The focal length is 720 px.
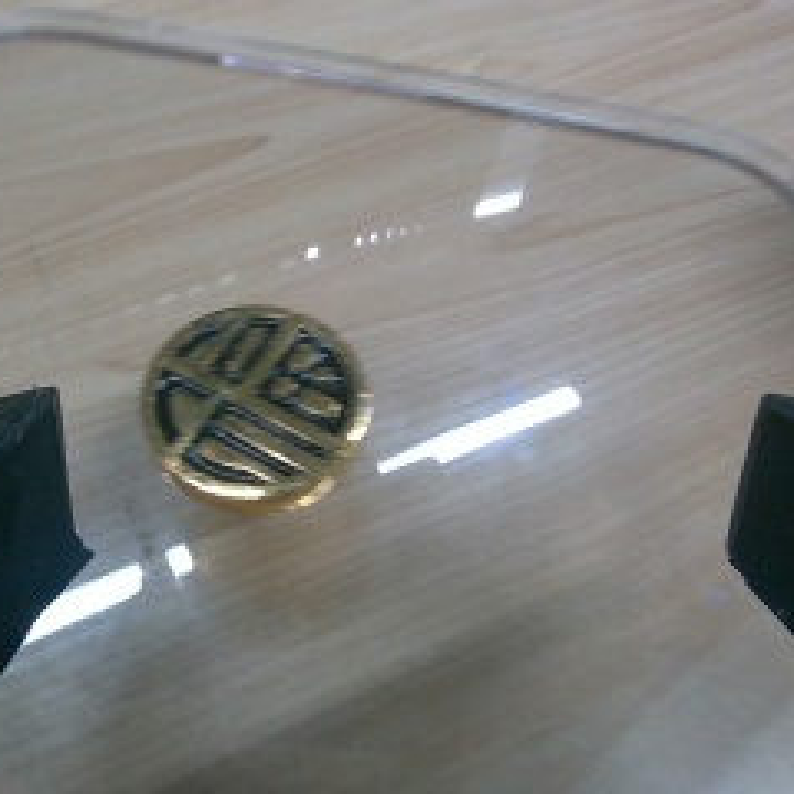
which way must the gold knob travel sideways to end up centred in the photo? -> right
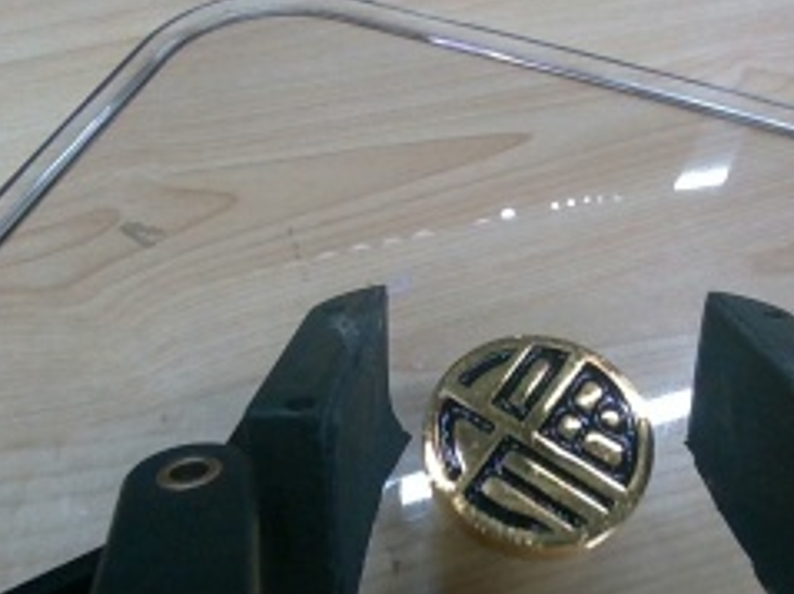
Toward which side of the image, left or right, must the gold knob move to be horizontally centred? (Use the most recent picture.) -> left
